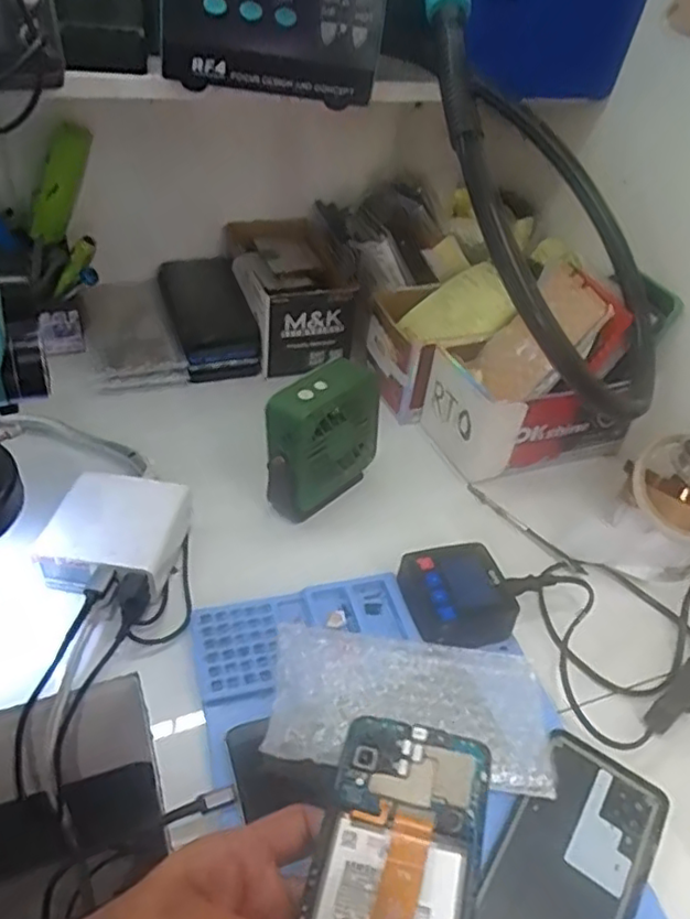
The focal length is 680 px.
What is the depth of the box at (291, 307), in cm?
74.7
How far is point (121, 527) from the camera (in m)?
0.471
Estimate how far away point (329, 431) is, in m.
0.533
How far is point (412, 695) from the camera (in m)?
0.409
